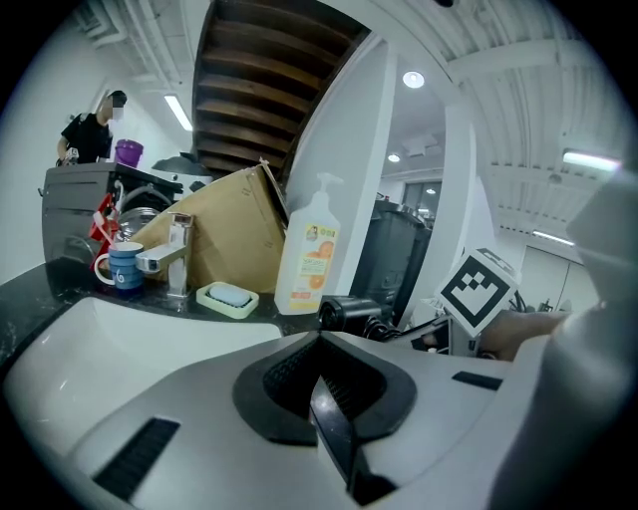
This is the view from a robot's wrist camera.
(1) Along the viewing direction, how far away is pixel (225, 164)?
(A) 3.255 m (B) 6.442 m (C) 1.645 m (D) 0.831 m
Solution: C
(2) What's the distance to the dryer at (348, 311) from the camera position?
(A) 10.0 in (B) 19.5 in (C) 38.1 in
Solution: A
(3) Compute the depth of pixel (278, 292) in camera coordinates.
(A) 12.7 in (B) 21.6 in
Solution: A
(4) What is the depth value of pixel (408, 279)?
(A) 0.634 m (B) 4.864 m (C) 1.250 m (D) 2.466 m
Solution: C
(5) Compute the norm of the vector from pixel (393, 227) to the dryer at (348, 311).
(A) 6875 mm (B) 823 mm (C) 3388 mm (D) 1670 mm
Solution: B
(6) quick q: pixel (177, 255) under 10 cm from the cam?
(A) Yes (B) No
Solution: B
